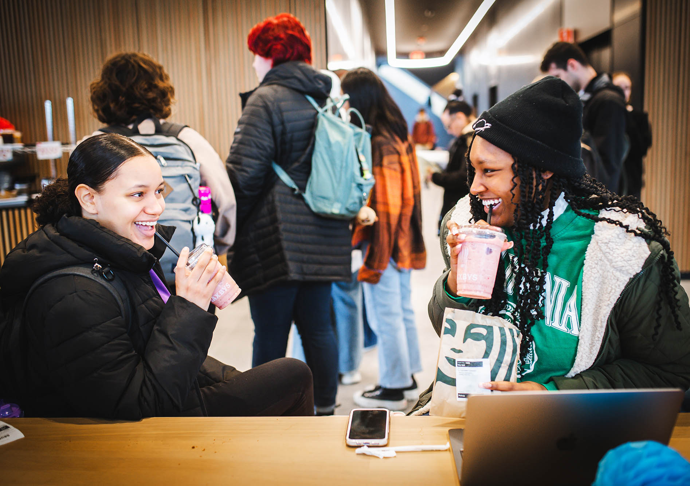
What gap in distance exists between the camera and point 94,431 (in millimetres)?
1055

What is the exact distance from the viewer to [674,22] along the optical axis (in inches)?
185

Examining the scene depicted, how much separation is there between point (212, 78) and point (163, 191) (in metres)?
3.35

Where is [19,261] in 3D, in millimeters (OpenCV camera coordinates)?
(-733, 43, 1154)

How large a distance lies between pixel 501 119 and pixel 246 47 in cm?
371

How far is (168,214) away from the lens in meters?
1.88

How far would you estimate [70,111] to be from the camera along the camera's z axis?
3.46 metres

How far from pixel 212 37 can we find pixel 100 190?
3.58 metres

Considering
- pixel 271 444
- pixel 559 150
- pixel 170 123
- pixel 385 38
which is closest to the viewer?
pixel 271 444

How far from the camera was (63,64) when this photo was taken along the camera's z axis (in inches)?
180

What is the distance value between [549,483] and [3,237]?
4599 mm

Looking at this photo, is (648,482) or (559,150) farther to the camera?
(559,150)

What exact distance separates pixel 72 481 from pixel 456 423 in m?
0.73

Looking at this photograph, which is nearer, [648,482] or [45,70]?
[648,482]

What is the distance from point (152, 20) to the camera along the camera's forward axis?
4.41m

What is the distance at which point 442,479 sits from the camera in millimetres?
877

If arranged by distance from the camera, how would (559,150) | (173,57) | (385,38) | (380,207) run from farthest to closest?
(385,38), (173,57), (380,207), (559,150)

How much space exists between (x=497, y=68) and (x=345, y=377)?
28.7 ft

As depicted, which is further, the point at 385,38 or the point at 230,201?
the point at 385,38

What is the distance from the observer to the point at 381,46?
14.7m

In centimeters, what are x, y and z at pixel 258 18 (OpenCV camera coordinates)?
(-73, -188, 429)

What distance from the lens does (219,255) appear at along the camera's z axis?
2.13m

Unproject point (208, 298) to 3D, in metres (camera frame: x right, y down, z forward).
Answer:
(-0.34, 0.14, 1.26)
